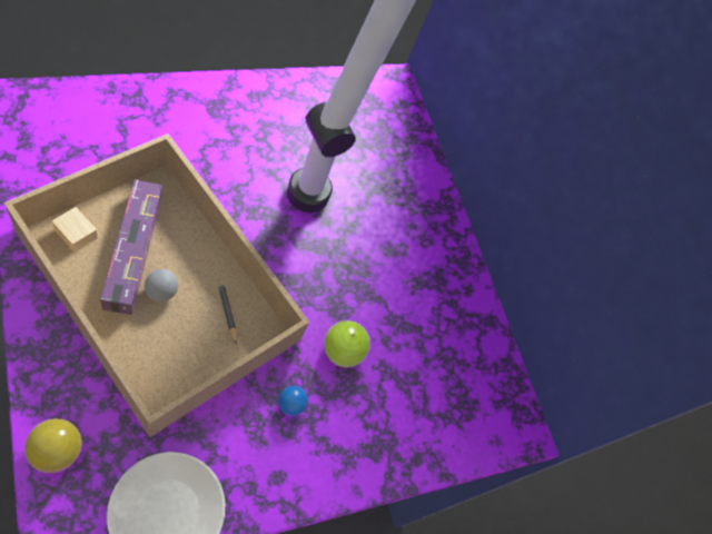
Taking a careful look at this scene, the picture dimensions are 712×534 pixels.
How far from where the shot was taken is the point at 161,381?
0.97 metres

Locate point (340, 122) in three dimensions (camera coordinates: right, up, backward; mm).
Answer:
(-22, 207, -979)

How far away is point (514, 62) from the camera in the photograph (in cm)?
104.7

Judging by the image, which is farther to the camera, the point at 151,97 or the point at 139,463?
the point at 151,97

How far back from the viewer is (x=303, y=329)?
100.6cm

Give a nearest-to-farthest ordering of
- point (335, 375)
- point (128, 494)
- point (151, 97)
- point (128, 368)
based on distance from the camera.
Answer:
point (128, 494), point (128, 368), point (335, 375), point (151, 97)

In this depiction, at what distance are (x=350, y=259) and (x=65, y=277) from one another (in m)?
0.44

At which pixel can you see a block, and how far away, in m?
(75, 229), 1.013 m

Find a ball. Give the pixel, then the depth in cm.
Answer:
[293,401], 96.6 cm

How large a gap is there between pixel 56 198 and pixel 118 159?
0.11 m

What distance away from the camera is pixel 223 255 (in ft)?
3.56

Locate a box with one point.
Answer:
(131,248)

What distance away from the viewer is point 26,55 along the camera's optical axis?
2.23 metres

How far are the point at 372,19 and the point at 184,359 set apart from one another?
538 mm

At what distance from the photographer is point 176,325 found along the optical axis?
101.4 cm

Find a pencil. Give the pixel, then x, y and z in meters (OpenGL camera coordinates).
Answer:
(227,312), at (-0.194, -0.068, -1.033)

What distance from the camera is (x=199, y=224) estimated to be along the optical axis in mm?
1100

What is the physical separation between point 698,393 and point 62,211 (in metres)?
0.92

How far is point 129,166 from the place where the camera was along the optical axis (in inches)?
42.06

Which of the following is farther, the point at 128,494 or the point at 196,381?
the point at 196,381

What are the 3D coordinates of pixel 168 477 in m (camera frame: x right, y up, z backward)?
(-0.251, -0.282, -0.914)
